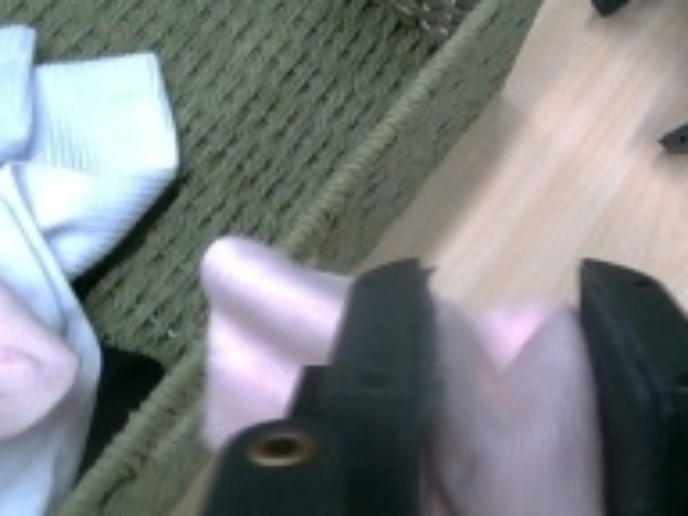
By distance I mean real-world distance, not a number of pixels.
(1) Determine the distance from point x=417, y=91 to point x=499, y=295. Answer in a sentence.
Solution: The segment joining point x=417, y=91 and point x=499, y=295 has a length of 5 inches.
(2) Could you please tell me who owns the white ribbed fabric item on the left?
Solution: I'm sorry, but the photo doesn't show who owns it.
(3) What is the depth value of the pink sock @ x=510, y=453? Answer in a sentence.
Solution: The estimated depth of the pink sock @ x=510, y=453 from the camera is 3 inches.
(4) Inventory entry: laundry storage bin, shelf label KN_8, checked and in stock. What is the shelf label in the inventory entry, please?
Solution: KN_8
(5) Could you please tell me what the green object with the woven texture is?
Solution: It appears to be a woven basket.
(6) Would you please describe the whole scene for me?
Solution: A black gripper is holding a soft pink piece of fabric near the rim of a green woven basket. White ribbed fabric lies in the basket at the left, along with something pink and something black. A light wood-grain surface is visible on the right.
(7) Say how far the pink sock @ x=510, y=453 is from point x=51, y=234. Answer in a sentence.
Solution: Going straight from the pink sock @ x=510, y=453 to point x=51, y=234 covers 10 inches.
